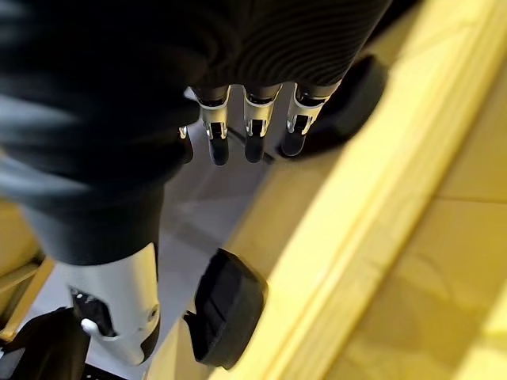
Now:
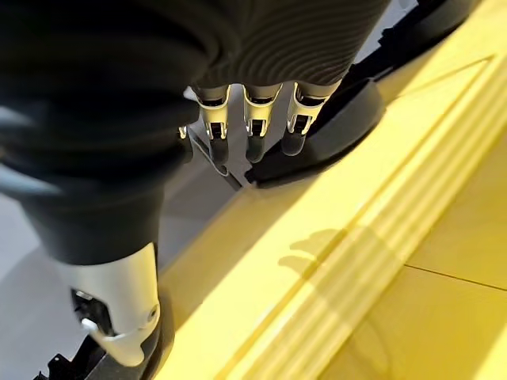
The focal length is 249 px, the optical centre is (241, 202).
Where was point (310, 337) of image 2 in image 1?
[407, 207]
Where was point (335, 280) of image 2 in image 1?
[417, 164]
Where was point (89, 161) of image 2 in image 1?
on the gripper
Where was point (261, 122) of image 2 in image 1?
on the gripper
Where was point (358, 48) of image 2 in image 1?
on the gripper
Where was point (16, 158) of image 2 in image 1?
on the gripper
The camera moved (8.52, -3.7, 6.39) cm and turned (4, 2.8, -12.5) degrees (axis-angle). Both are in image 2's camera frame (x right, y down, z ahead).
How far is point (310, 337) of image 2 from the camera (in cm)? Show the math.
Same point in image 1: (407, 207)
Lens distortion: small
With the camera's turn undone = (407, 207) rotated by (-4, -2.8, 12.5) degrees = (385, 258)
Parallax in y = 258 - 337 = -79 px
Pixels from centre = 258 - 202 = 56 px
Depth = (focal length * move down - pixels from centre * move ahead) / parallax = (249 * (-3.7) - 56 * 6.39) / (-79) = (-921.3 - 357.84) / (-79) = -1279.14 / (-79) = 16.2 cm
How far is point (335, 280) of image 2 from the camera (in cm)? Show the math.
Same point in image 1: (417, 164)
Lens distortion: small
With the camera's turn undone = (417, 164) rotated by (-4, -2.8, 12.5) degrees = (401, 219)
Parallax in x = 401 - 335 = 66 px
Pixels from centre = 401 - 241 = 160 px
Depth = (focal length * move right - pixels from centre * move ahead) / parallax = (249 * 8.52 - 160 * 6.39) / 66 = (2121.48 - 1022.4) / 66 = 1099.08 / 66 = 16.7 cm
